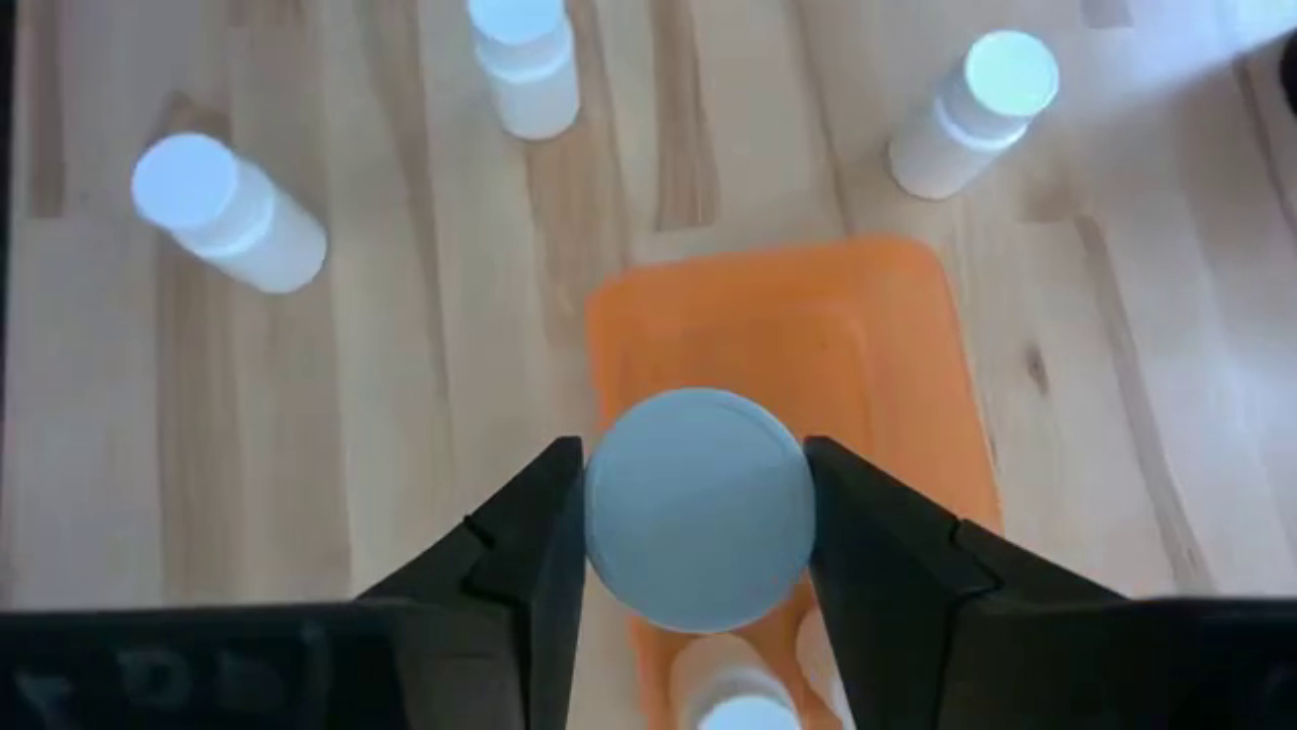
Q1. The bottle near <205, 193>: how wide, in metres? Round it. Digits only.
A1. 0.04

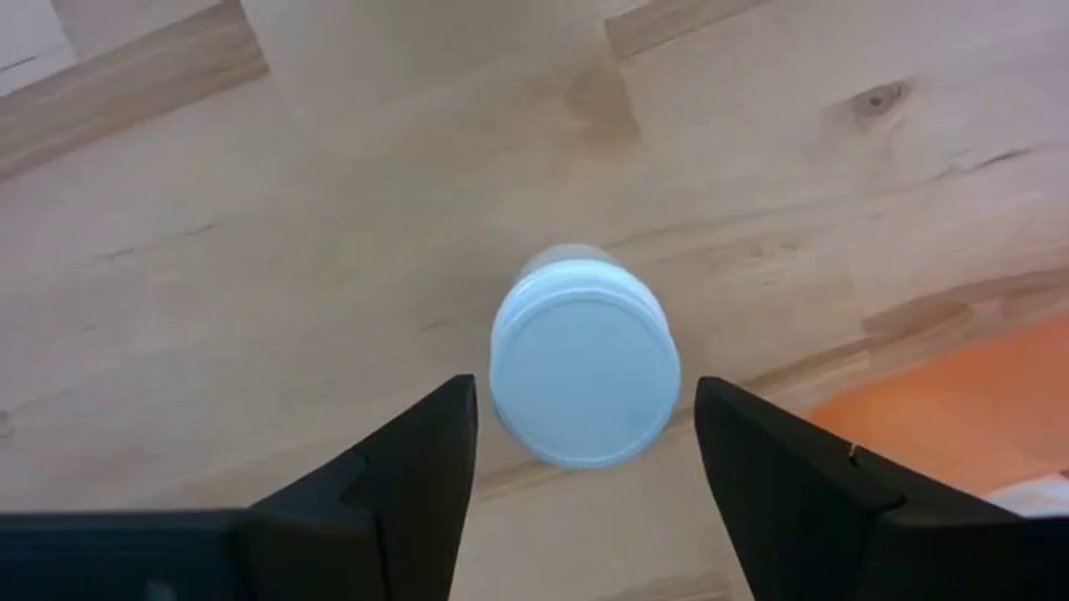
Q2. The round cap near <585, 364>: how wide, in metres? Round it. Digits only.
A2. 0.03

